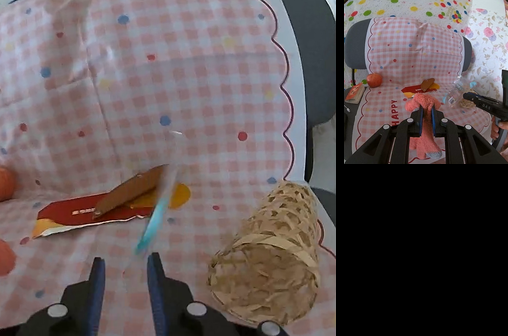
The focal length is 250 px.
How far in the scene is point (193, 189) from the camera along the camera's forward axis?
1.178 ft

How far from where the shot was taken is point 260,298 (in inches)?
7.59

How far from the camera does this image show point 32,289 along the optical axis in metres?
0.20

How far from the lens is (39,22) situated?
11.07 inches

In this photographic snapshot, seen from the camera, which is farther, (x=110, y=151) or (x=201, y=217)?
(x=110, y=151)

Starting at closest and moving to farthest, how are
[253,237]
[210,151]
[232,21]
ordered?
1. [253,237]
2. [232,21]
3. [210,151]

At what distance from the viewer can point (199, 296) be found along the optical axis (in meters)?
0.20

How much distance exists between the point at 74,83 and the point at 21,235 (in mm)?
224

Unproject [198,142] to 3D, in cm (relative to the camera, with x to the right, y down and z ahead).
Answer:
(4.6, -3.8, 36.5)

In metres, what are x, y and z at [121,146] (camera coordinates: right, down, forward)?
(-0.070, -0.034, 0.372)

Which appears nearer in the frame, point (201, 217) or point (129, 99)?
point (201, 217)

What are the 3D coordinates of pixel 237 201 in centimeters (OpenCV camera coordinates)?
(9.7, 4.3, 33.0)

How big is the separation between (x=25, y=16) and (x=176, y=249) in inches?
15.74

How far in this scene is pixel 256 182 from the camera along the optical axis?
364mm

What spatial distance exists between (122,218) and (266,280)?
0.18 metres

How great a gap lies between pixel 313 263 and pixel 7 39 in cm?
46.7

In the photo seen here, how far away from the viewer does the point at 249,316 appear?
0.583ft

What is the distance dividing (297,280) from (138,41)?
333 millimetres

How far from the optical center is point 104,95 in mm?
331

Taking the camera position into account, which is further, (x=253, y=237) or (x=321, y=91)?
(x=321, y=91)

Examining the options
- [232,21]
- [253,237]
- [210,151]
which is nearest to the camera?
[253,237]

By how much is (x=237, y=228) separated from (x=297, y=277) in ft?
0.35

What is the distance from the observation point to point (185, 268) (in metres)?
0.23
